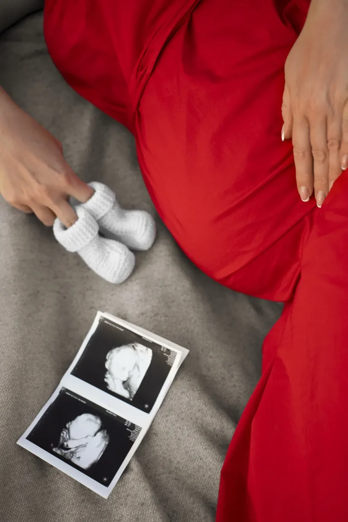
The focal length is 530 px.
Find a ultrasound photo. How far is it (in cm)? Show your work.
Location: (85, 436)
Opposite edges: (42, 416), (126, 456)
Span in the image = √((126 − 42)² + (456 − 416)²) = 93 px
Actual span ≈ 9.7 cm
Depth = focal length × actual span / span in the image = 530 × 9.7 / 93 = 55.3 cm
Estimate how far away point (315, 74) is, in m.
0.481
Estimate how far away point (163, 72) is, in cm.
55.2
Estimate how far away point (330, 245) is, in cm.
48.2
